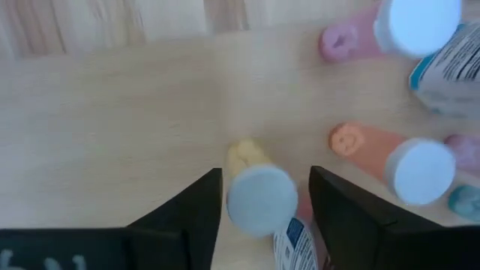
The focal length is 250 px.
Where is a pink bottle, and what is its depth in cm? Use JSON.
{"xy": [390, 30], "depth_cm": 8.1}
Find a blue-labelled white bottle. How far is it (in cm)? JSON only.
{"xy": [450, 67], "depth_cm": 12.4}
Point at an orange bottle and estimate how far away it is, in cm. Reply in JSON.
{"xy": [390, 162], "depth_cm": 9.8}
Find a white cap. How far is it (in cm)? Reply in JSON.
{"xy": [258, 196], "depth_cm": 8.8}
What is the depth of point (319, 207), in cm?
9.1
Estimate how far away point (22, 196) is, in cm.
14.0
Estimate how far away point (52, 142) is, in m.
0.14
